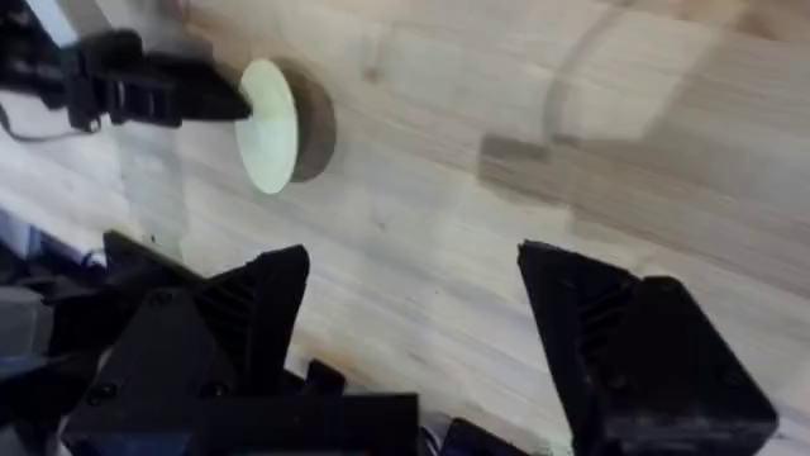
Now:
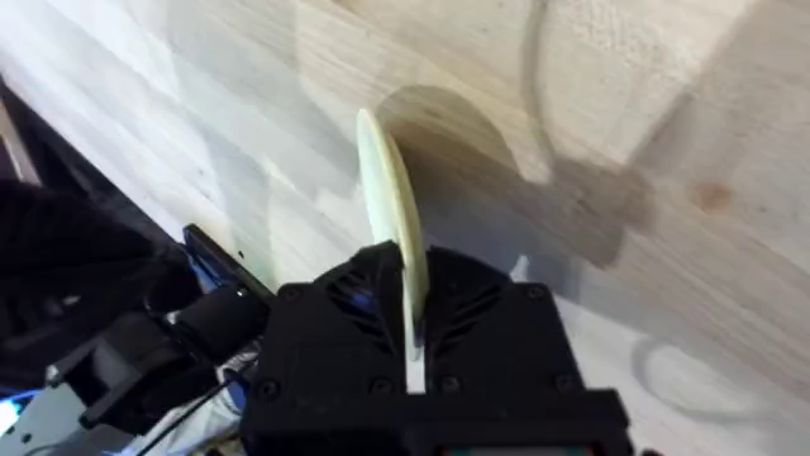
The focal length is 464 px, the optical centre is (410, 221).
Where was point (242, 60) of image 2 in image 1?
hidden
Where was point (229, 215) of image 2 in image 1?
[146, 206]
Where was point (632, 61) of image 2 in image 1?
[329, 25]
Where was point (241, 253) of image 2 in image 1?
[152, 237]
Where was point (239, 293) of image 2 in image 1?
[151, 267]
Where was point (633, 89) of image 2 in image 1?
[333, 36]
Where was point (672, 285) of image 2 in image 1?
[374, 126]
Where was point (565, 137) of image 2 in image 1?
[317, 66]
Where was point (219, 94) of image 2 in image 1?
hidden
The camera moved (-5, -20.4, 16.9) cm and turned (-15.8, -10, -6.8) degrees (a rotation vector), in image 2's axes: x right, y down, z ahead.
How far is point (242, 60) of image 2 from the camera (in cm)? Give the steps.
In image 1: hidden, so can't triangulate
Estimated depth ≈ 27.7 cm
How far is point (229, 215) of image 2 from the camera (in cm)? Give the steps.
In image 1: (146, 206)
Lens distortion: small
Corrected for the turn = (146, 206) rotated by (15.8, 10, 6.8) degrees = (244, 53)
Parallax in y = 53 − 215 = -162 px
Pixels from centre = 53 − 221 = -168 px
Depth = (focal length × move down − pixels from centre × move ahead) ÷ parallax = (464 × (-20.4) − (-168) × 16.9) ÷ (-162) = (-9465.6 − (-2839.2)) ÷ (-162) = -6626.4 ÷ (-162) = 40.9 cm
